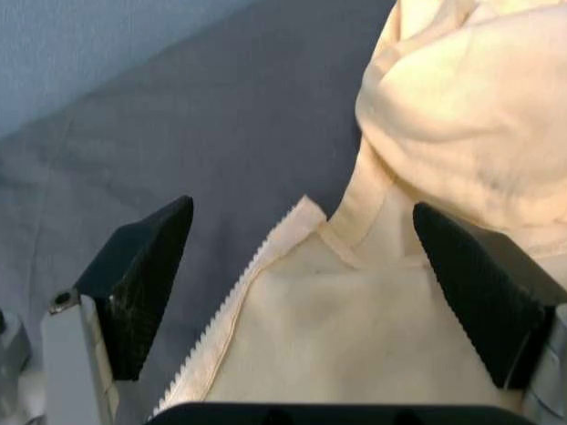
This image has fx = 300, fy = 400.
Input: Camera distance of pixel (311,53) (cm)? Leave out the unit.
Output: 22.4
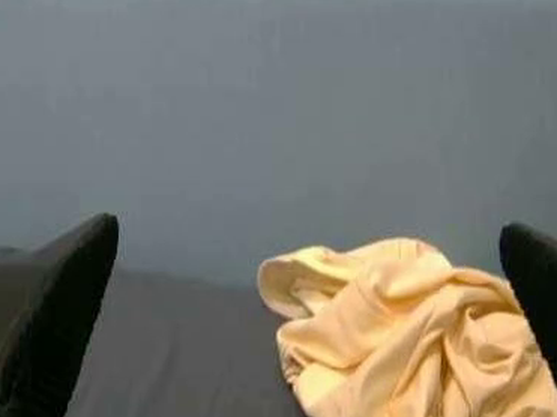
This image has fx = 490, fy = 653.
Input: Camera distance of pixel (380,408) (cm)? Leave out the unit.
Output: 39.8
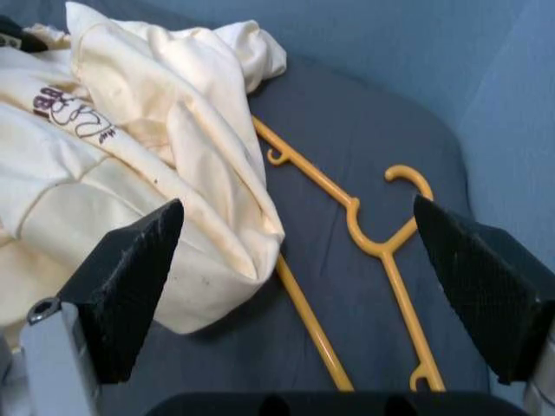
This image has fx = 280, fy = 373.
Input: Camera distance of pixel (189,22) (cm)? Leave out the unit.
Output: 51.6
